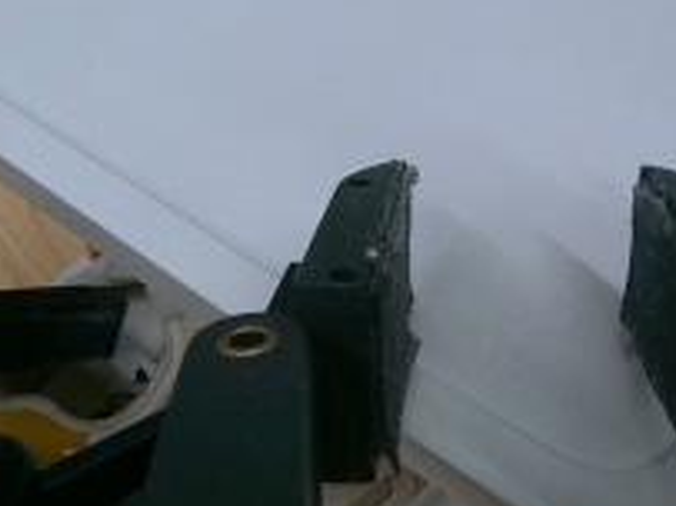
Prompt: Say which is nearer to the lens: the spot at pixel <108, 491> or the spot at pixel <158, 164>.
Response: spot at pixel <108, 491>

Prompt: Tell me how far into the scene the spot at pixel <477, 88> sits, measured from the camera. Use inches.
Response: 5.5

Prompt: Depth to the spot at pixel <607, 21>, please. Use inches.
Response: 5.8

Prompt: is the spot at pixel <324, 124> behind the spot at pixel <607, 267> depth-wise
Response: Yep.

Prompt: So how far away from us is the spot at pixel <647, 121> in this picture (inches)?
Response: 5.1

